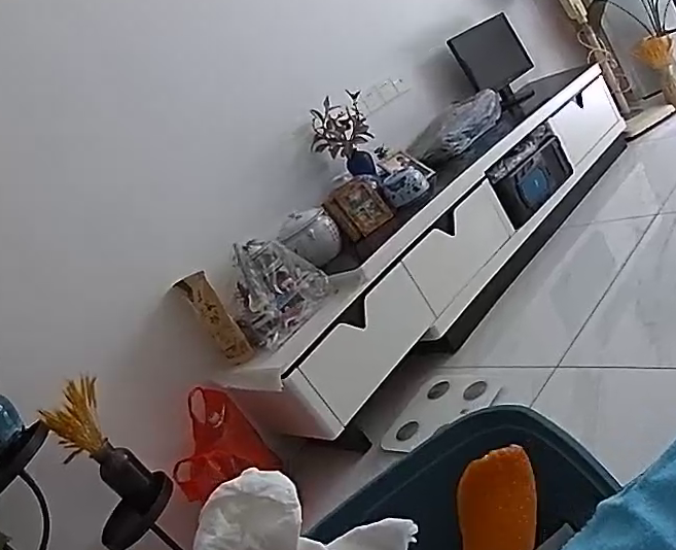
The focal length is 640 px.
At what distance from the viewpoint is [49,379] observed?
1.64m

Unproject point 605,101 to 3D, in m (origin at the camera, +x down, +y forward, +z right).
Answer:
(-0.850, 2.658, 1.162)

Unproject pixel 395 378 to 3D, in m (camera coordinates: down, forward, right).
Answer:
(0.337, 2.036, 0.187)

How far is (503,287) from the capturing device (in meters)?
2.13

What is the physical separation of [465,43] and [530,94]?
0.37 m

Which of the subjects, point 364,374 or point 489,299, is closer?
point 364,374

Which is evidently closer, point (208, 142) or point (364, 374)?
point (364, 374)

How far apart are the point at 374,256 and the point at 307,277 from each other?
20.8cm

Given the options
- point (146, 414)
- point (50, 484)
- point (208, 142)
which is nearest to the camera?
point (50, 484)

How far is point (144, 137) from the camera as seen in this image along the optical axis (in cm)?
188.2

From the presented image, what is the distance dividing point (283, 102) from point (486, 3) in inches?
50.74

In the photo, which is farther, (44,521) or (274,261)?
(274,261)

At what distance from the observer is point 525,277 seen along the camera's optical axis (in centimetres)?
211.7

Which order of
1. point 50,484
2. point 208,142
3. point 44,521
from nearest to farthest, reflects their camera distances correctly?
point 44,521, point 50,484, point 208,142

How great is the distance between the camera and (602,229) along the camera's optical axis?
6.935ft

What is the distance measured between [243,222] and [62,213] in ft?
1.92

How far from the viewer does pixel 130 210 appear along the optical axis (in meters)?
1.83

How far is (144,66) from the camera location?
1.90 metres

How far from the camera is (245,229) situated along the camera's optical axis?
2.03 meters

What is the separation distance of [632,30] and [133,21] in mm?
2386

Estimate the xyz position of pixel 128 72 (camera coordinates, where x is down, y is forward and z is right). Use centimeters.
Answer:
(-66.5, 187.4, -67.8)

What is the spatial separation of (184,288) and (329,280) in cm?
42.8

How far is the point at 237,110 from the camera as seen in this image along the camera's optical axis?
6.748 feet
